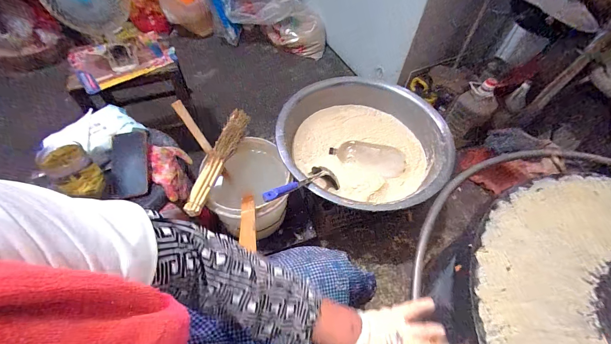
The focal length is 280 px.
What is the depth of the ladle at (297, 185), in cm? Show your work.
Edge pixels: (262, 194), (338, 180)
Actual size parallel to the image plane ≈ 19.9 cm
Size in the image = √((338 − 262)² + (194 − 180)²) = 77 px
Depth = focal length × actual size ÷ size in the image = 280 × 19.9 ÷ 77 = 72.4 cm
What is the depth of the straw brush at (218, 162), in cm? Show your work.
Edge pixels: (245, 111), (186, 213)
Actual size parallel to the image plane ≈ 32.7 cm
Size in the image = √((245 − 186)² + (213 − 111)²) = 118 px
Depth = focal length × actual size ÷ size in the image = 280 × 32.7 ÷ 118 = 77.6 cm
